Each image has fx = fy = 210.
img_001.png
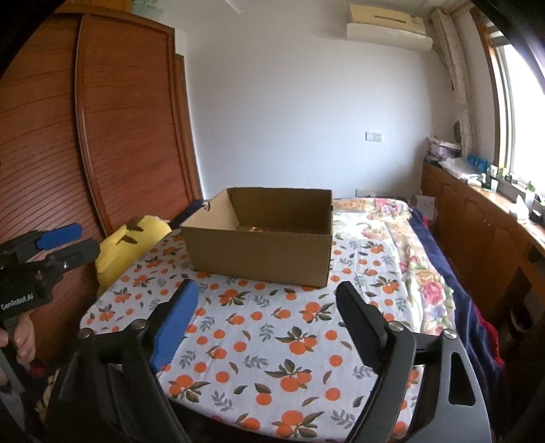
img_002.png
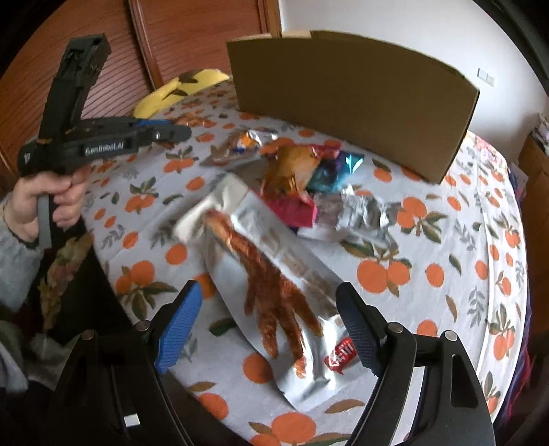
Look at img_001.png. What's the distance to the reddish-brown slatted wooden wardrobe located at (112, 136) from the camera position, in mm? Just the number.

706

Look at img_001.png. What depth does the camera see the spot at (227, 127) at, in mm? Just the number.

2053

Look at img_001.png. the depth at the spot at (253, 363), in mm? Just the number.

262

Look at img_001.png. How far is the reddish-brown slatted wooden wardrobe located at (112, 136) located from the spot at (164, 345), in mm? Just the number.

1028

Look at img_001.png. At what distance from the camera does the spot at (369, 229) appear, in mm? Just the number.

1052

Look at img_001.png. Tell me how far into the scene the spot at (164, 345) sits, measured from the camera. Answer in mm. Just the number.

68

